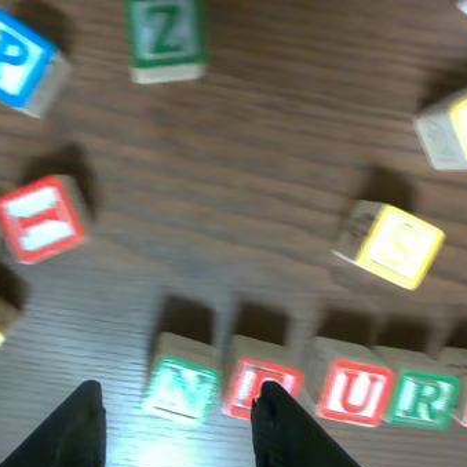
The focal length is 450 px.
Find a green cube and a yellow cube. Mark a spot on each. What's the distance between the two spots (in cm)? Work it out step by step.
Green cube: pixel (167, 21), depth ≈ 17.9 cm
Yellow cube: pixel (390, 243), depth ≈ 19.8 cm
Gap in the image plane ≈ 13.3 cm
Depth gap = 19.8 - 17.9 = 1.9 cm
Distance = sqrt(gap in the image plane^2 + depth gap^2) = sqrt(13.3^2 + 1.9^2) = 13.4 cm
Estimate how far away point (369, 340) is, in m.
0.24
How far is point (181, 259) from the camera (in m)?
0.23
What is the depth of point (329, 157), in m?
0.22
